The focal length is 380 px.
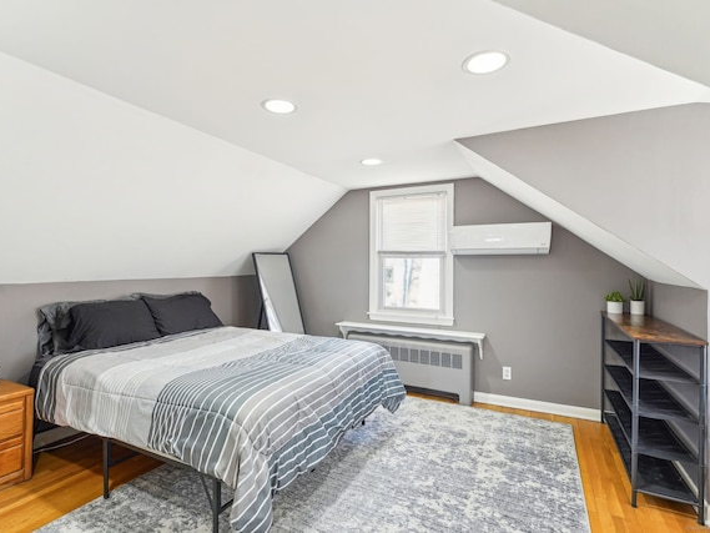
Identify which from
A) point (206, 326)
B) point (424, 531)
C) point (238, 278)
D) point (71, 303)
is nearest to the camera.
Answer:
point (424, 531)

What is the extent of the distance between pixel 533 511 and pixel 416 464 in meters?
0.74

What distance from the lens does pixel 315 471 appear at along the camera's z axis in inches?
99.2

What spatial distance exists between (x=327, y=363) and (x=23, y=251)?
2179mm

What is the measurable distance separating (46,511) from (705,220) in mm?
3949

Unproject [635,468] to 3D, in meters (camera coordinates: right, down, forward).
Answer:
(1.61, 1.16, 2.21)

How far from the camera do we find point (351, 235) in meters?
4.52

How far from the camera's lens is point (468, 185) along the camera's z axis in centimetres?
388

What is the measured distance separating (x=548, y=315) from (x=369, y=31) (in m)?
3.03

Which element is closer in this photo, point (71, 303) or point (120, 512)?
point (120, 512)

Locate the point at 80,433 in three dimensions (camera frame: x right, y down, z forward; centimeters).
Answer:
(-219, 133, 301)

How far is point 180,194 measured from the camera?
2.94 m

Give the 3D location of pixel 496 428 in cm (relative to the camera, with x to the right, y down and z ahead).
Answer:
(117, 134, 317)

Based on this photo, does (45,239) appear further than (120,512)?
Yes

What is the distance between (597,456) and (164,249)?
3845mm

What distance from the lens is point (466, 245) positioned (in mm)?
3695

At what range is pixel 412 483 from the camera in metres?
2.37

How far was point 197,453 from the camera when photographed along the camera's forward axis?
1.82 meters

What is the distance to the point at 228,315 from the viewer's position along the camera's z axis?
462 cm

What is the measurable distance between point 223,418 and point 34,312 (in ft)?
6.88

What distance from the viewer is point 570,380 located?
3.46m

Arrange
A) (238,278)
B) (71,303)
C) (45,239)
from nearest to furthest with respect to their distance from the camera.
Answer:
(45,239), (71,303), (238,278)

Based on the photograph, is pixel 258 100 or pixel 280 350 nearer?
pixel 258 100
